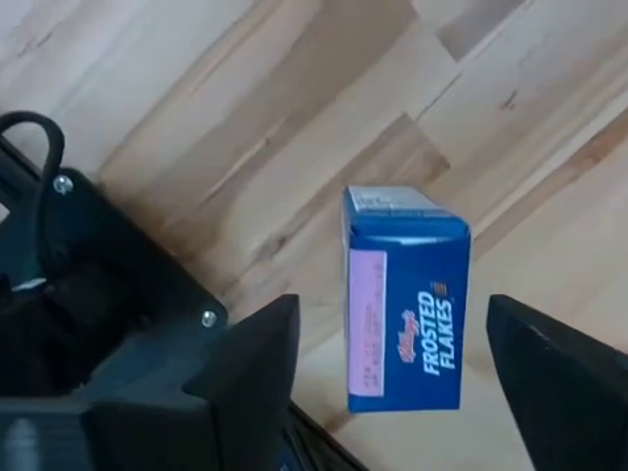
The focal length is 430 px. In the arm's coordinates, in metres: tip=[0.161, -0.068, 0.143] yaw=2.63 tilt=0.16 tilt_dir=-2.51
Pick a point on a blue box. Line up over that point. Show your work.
Blue box: pixel (407, 302)
Going straight down, the gripper lands at: (383, 277)
Gap right in the picture ≈ 0.008 m
Gap up in the picture ≈ -0.009 m
Picture right, in the arm's axes = (cos(yaw), sin(yaw)) = (cos(2.63), sin(2.63)) = (-0.872, 0.490)
Picture up, in the arm's axes = (-sin(yaw), cos(yaw)) = (-0.490, -0.872)
Move = gap right · picture right + gap up · picture up = 0.008 · (-0.872, 0.490) + (-0.009) · (-0.490, -0.872) = (-0.003, 0.012) m
Target = tip + move = (0.161, -0.068) + (-0.003, 0.012) = (0.158, -0.056) m
Length of the move = √((-0.003)² + 0.012²) = 0.012 m
Lined up before moving (within 0.02 m)? 0.012 < 0.02, so yes
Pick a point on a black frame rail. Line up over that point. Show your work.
Black frame rail: pixel (93, 264)
Going straight down, the gripper lands at: (383, 277)
Gap right in the picture ≈ -0.150 m
Gap up in the picture ≈ -0.018 m, after correcting for the viewing angle (in raw pixels, the point is above the landing spot)
Picture right, in the arm's axes = (cos(yaw), sin(yaw)) = (cos(2.63), sin(2.63)) = (-0.872, 0.490)
Picture up, in the arm's axes = (-sin(yaw), cos(yaw)) = (-0.490, -0.872)
Move = gap right · picture right + gap up · picture up = -0.150 · (-0.872, 0.490) + (-0.018) · (-0.490, -0.872) = (0.140, -0.058) m
Target = tip + move = (0.161, -0.068) + (0.140, -0.058) = (0.301, -0.126) m
Length of the move = √(0.140² + (-0.058)²) = 0.152 m
Lined up before moving (within 0.02 m)? 0.152 ≥ 0.02, so no
